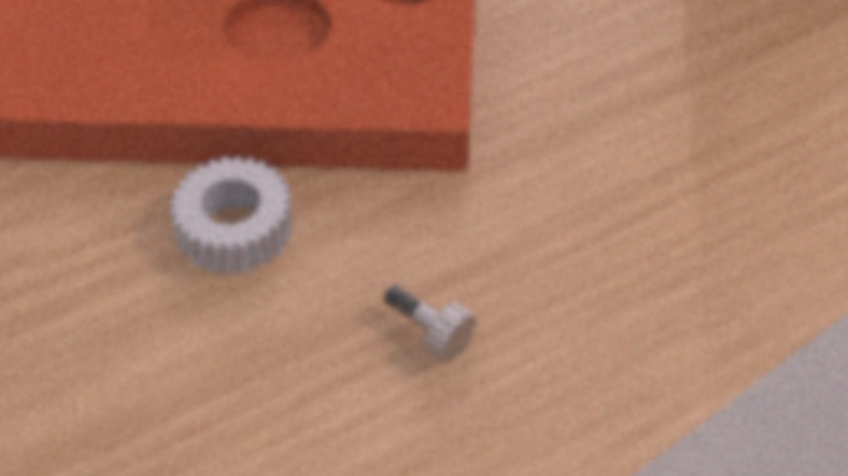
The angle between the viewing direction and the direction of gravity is 39 degrees.
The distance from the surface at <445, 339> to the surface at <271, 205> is 6 cm.
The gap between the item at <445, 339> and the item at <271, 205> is 3 cm.
